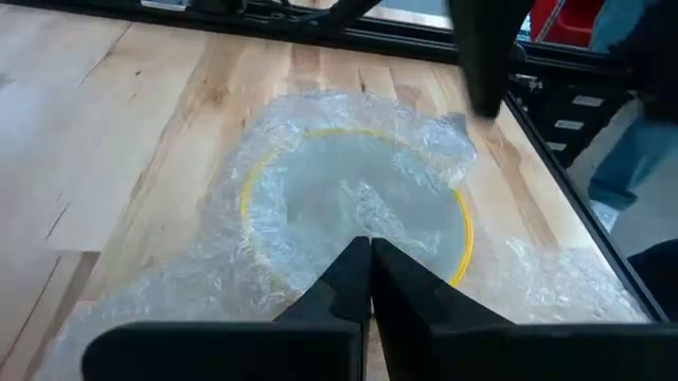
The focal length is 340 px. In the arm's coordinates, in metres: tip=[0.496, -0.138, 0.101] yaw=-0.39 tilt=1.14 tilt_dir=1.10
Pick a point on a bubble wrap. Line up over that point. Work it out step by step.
Bubble wrap: at (360, 206)
Going straight down, the gripper lands at: (329, 366)
Gap right in the picture ~ -0.003 m
Gap up in the picture ~ 0.023 m
Picture right, in the arm's axes = (cos(yaw), sin(yaw)) = (cos(-0.39), sin(-0.39)) = (0.925, -0.380)
Picture up, in the arm's axes = (-sin(yaw), cos(yaw)) = (0.380, 0.925)
Move = gap right * picture right + gap up * picture up = -0.003 * (0.925, -0.380) + 0.023 * (0.380, 0.925) = (0.006, 0.022) m
New position = tip + move = (0.496, -0.138) + (0.006, 0.022) = (0.502, -0.116) m
Length of the move = sqrt(0.006**2 + 0.022**2) = 0.023 m
Already lined up (within 0.02 m)? 0.023 >= 0.02, so no
